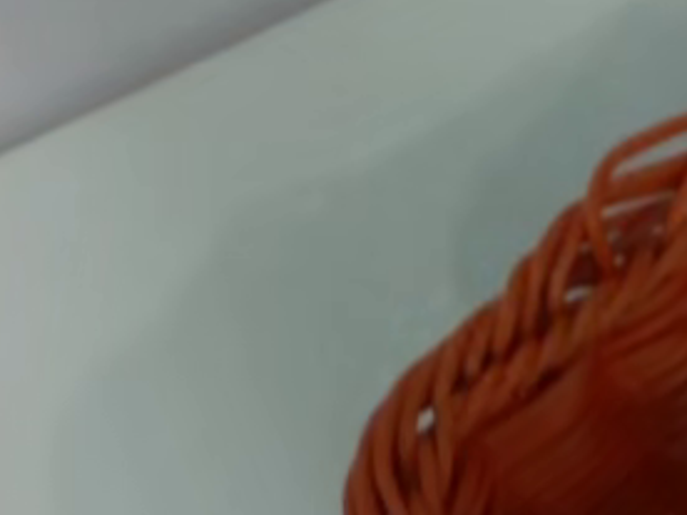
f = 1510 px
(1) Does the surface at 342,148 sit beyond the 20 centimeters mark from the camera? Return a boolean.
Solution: True
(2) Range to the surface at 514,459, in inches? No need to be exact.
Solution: 9 inches
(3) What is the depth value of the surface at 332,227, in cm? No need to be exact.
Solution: 35 centimeters
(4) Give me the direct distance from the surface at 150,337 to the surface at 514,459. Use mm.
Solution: 129 millimeters
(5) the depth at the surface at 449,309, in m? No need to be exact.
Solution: 0.33 meters
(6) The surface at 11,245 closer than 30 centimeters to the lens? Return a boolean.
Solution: False
